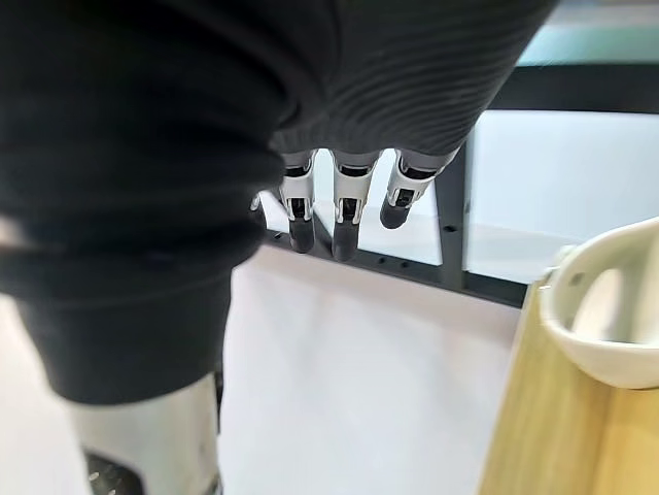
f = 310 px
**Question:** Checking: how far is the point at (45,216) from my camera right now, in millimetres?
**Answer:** 40 millimetres

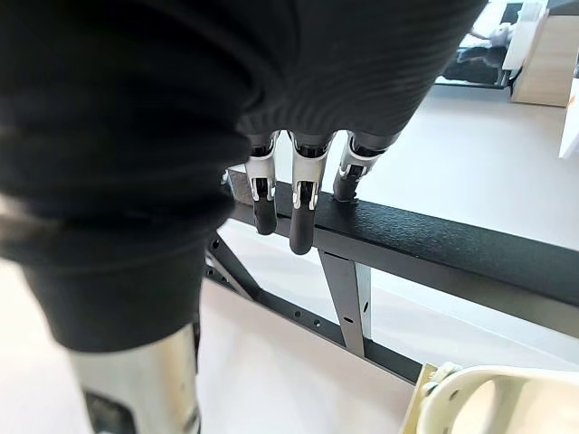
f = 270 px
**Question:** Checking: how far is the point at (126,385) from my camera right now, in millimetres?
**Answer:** 63 millimetres

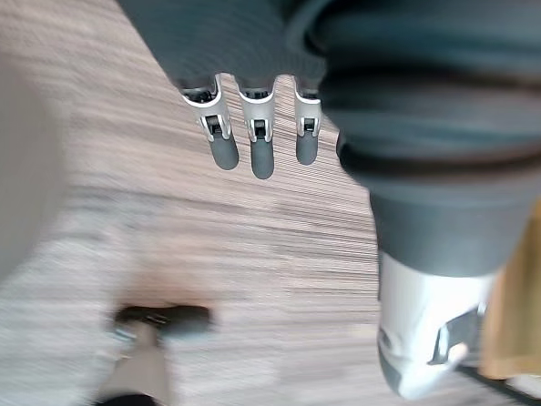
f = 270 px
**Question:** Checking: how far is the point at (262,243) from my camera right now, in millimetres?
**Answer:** 593 millimetres

